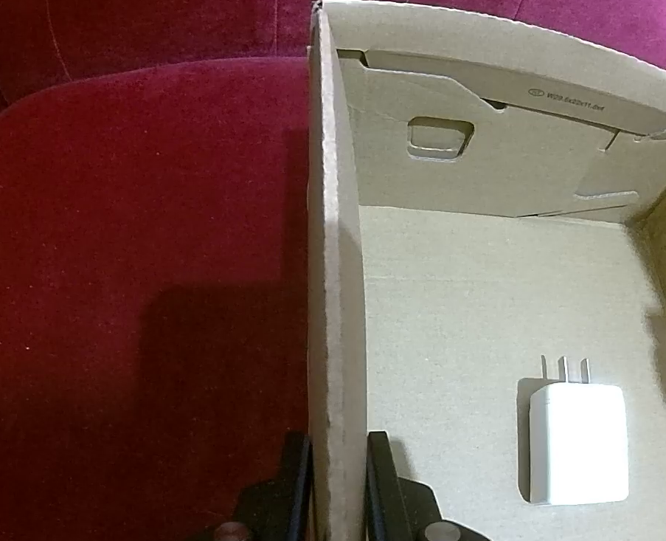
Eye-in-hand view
Q: Does the white charger at column 576, row 447 appear closer to the camera than the box at column 336, row 277 in this picture? Yes or no?
A: No.
Q: Looking at this photo, what's the depth of the red sofa at column 82, row 300 in m?
A: The red sofa at column 82, row 300 has a depth from the camera of 0.202 m.
Q: Roughly how far is the white charger at column 576, row 447 from the red sofa at column 82, row 300 in the actual scene in m?
A: Measured in 3D, the distance from the white charger at column 576, row 447 to the red sofa at column 82, row 300 is 0.235 m.
Q: Compute the depth of the surface at column 402, row 311 in camera coordinates. (Unit: m)
A: The surface at column 402, row 311 lies at roughly 0.206 m from the camera.
Q: What is the depth value of the surface at column 450, row 517 in m?
A: Relative to the camera, the surface at column 450, row 517 sits at a depth of 0.159 m.
Q: i need the depth for the surface at column 413, row 36
(Unit: m)
A: From the lens, the surface at column 413, row 36 is about 0.151 m away.
